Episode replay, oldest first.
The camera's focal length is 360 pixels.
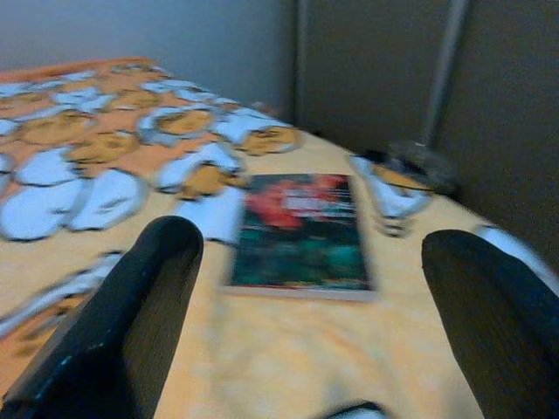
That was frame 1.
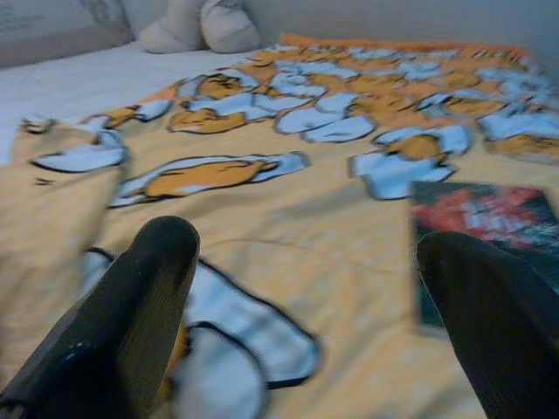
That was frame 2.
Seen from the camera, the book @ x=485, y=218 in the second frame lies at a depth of 35.7 centimetres.
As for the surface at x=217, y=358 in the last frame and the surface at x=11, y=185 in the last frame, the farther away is the surface at x=11, y=185 in the last frame.
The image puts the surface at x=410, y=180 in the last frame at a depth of 42.7 centimetres.
